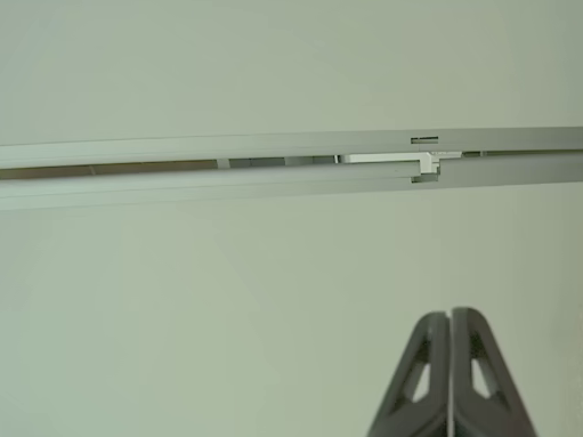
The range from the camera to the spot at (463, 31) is 65.2cm.
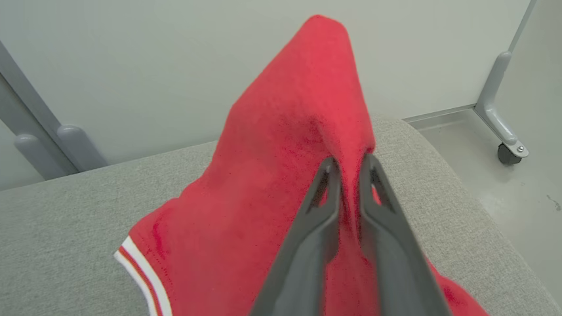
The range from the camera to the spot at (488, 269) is 24.4cm.
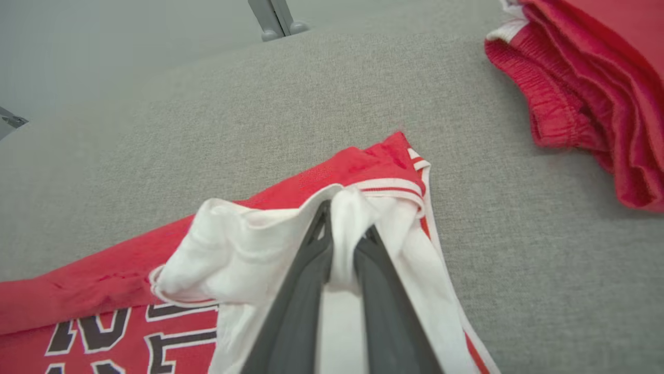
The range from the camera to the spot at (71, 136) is 30.9cm.
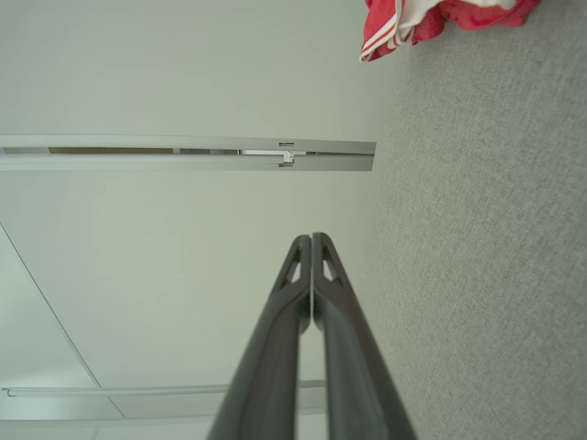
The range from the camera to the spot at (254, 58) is 62.3cm.
